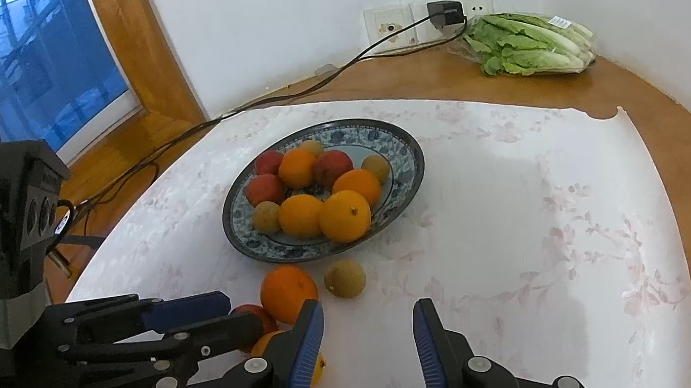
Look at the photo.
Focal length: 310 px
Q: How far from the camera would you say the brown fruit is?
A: ~7.0 inches
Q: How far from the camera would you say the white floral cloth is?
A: ~7.0 inches
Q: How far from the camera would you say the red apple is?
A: ~6.4 inches
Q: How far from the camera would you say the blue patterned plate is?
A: ~9.5 inches
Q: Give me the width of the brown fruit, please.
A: ~0.9 inches
